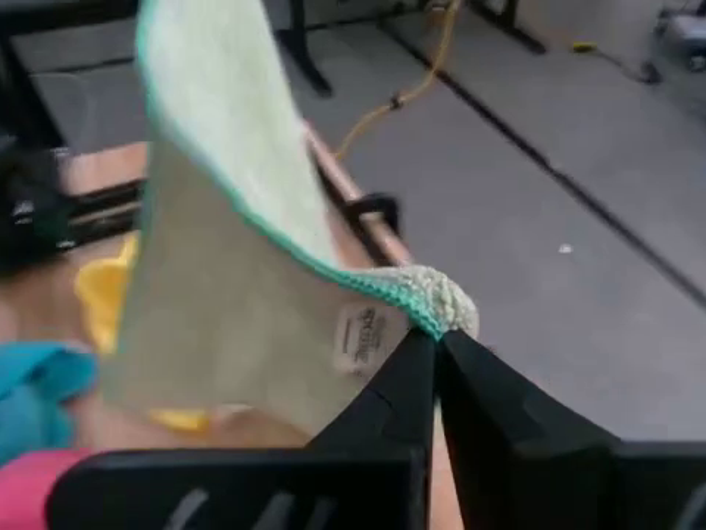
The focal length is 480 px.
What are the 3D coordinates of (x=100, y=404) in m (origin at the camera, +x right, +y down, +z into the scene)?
(-0.237, 0.131, 0.467)

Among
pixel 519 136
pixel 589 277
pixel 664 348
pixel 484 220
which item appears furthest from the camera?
pixel 519 136

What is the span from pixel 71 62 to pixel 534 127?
7.765 ft

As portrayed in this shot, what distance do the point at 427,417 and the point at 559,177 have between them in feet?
7.201

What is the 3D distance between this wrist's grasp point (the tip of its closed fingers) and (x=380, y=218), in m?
0.515

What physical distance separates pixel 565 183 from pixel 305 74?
1.439 meters

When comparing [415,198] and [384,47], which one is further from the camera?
[384,47]

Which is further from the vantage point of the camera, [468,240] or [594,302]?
[468,240]

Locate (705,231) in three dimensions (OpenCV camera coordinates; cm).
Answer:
(143.5, -13.6, 181.0)

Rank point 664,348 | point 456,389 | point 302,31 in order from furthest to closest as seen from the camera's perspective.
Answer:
point 302,31 → point 664,348 → point 456,389

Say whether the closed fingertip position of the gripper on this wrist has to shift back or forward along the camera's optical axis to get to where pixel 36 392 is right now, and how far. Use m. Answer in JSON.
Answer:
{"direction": "forward", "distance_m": 0.340}

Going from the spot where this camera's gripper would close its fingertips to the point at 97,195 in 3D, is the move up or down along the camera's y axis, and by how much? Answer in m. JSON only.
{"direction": "up", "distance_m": 0.108}

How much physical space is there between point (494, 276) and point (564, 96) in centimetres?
139.6

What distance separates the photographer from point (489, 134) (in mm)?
2218

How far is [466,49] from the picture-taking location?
2.782 m

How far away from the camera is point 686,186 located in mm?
1995

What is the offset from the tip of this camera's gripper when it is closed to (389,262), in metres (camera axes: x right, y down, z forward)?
(0.025, -0.022, 0.467)

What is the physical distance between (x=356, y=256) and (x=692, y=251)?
5.752ft

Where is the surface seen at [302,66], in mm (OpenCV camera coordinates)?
(-262, -1048, 2551)

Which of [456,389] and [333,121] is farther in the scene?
[333,121]

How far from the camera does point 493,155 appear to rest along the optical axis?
211.6cm

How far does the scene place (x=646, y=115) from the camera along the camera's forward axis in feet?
7.754

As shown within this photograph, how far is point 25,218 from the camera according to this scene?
0.560m

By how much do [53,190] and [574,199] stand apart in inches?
73.51

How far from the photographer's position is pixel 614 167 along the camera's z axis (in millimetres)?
2074

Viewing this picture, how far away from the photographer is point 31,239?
1.869ft

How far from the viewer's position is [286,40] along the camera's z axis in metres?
2.713
